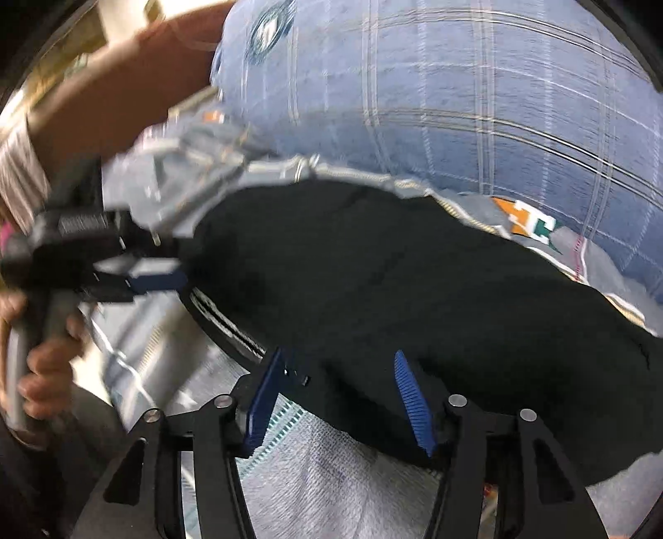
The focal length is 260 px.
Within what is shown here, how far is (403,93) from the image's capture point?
261 millimetres

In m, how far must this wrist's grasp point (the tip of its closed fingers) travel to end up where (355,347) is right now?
0.026

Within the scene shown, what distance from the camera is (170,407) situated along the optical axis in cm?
15.4

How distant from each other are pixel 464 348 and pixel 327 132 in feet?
1.279

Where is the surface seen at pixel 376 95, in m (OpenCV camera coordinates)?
(0.054, -0.265, 0.285)

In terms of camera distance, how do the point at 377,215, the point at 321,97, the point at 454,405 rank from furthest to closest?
the point at 321,97 > the point at 377,215 > the point at 454,405

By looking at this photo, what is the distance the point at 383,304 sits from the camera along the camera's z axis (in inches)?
6.47

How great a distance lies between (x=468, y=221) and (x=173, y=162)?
0.527 meters

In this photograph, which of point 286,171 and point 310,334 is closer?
point 310,334

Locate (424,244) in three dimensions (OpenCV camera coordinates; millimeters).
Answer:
(66, -30, 184)

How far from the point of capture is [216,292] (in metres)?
0.209

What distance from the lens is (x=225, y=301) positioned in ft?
0.659

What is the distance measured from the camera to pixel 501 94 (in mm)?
185

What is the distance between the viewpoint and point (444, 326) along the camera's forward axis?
0.141 meters

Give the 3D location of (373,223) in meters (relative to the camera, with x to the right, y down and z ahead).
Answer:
(0.030, -0.052, 0.211)

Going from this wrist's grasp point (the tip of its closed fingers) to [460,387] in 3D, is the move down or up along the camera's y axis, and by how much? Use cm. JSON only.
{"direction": "down", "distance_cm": 2.1}

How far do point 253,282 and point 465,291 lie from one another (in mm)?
161

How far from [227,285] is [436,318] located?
6.70 inches

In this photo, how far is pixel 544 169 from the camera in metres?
0.203

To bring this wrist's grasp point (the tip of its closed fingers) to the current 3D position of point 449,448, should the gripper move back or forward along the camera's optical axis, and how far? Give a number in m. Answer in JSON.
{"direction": "back", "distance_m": 0.073}

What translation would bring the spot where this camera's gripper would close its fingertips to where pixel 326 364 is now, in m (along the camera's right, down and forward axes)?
(-0.008, 0.013, 0.024)

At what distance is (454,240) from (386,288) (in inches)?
2.70

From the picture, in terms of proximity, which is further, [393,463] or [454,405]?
[393,463]

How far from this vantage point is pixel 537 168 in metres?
0.208

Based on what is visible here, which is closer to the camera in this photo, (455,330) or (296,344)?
(455,330)

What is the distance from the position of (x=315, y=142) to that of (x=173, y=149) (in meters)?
0.308

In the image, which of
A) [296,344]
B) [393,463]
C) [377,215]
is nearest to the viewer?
[393,463]
